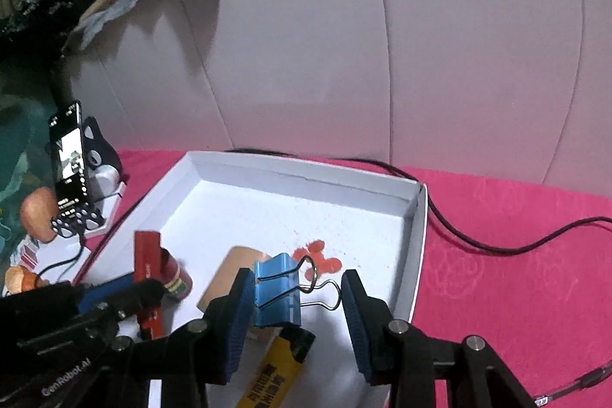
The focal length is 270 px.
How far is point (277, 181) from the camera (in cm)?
25.9
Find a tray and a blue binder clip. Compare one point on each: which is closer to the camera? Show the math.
Tray: at (217, 201), depth ≈ 27.9 cm
Blue binder clip: at (277, 289), depth ≈ 11.1 cm
Comparison: 11.1 < 27.9
Closer to the camera: blue binder clip
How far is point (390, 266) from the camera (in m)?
0.194
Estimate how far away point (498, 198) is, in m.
0.213
